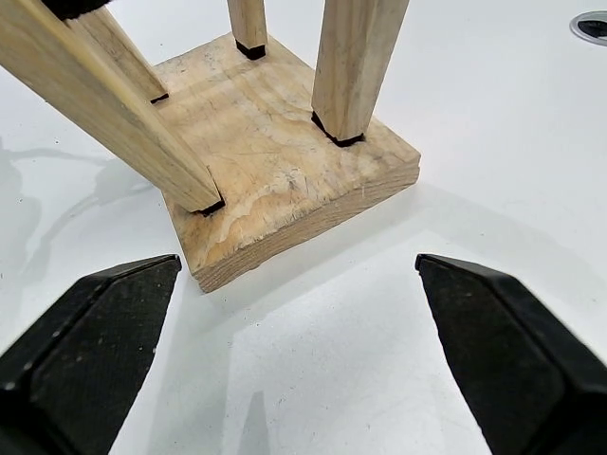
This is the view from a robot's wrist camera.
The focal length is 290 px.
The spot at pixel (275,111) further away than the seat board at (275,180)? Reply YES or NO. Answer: YES
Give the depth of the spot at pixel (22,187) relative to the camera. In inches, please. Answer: 9.1in
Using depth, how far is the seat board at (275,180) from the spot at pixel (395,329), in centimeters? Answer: 10.0cm
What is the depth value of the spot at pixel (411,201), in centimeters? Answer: 17.2cm
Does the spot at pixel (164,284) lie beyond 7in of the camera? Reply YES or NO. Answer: NO
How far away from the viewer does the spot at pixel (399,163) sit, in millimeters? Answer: 159mm
